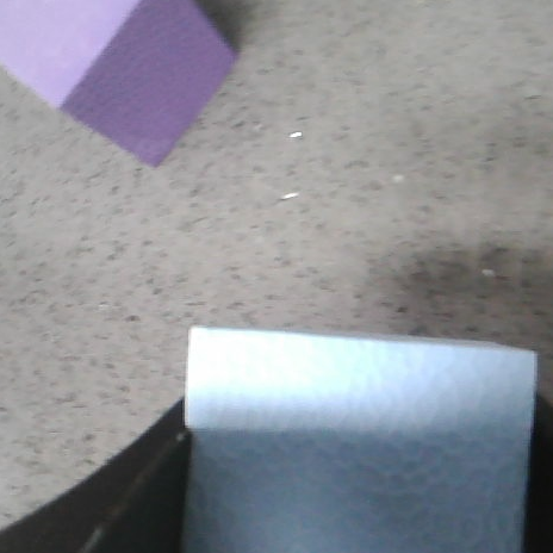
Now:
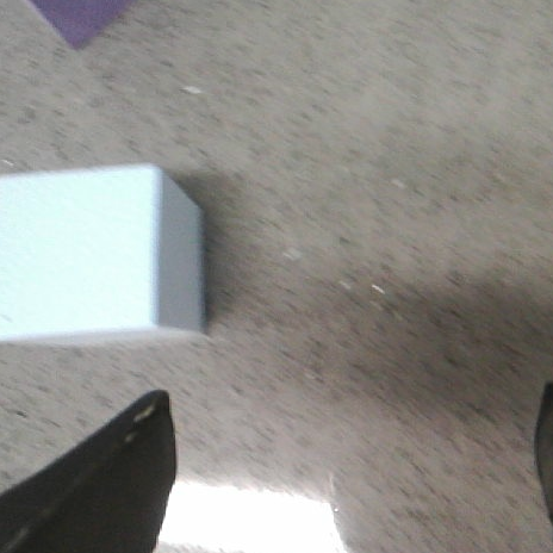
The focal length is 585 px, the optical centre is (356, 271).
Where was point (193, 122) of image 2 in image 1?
[292, 231]
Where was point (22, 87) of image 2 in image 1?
[105, 218]
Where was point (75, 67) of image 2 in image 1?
[158, 186]
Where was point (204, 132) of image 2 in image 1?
[306, 242]
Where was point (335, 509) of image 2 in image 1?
out of view
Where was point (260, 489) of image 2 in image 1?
out of view
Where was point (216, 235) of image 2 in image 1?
hidden
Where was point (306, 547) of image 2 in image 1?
out of view
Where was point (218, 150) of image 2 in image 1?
[325, 261]
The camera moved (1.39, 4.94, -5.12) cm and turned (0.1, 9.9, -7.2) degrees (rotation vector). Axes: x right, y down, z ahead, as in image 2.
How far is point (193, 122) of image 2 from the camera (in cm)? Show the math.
Same point in image 1: (292, 231)
Lens distortion: small
Without the rotation = (292, 231) rotated by (-0.1, -9.9, 7.2) degrees = (193, 216)
Parallax in y = 216 - 122 = 94 px
Pixels from centre = 216 - 271 = -55 px
Depth = (focal length * move down - pixels from centre * move ahead) / parallax = (585 * 4.94 - (-55) * (-5.12)) / 94 = (2889.9 - 281.6) / 94 = 2608.3 / 94 = 27.7 cm
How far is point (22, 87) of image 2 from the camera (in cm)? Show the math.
Same point in image 1: (105, 218)
Lens distortion: small
Without the rotation = (105, 218) rotated by (-0.1, -9.9, 7.2) degrees = (-15, 173)
Parallax in y = 173 - 87 = 86 px
Pixels from centre = 173 - 271 = -98 px
Depth = (focal length * move down - pixels from centre * move ahead) / parallax = (585 * 4.94 - (-98) * (-5.12)) / 86 = (2889.9 - 501.76) / 86 = 2388.14 / 86 = 27.8 cm
